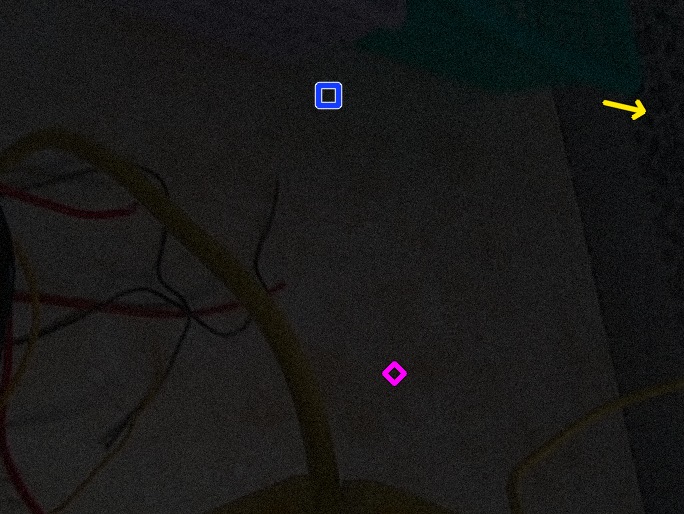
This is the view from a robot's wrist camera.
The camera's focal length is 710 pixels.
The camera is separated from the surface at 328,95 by 426 mm.
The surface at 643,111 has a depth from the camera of 685 mm.
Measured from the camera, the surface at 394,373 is 411 mm away.
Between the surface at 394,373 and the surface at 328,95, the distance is 170 mm.
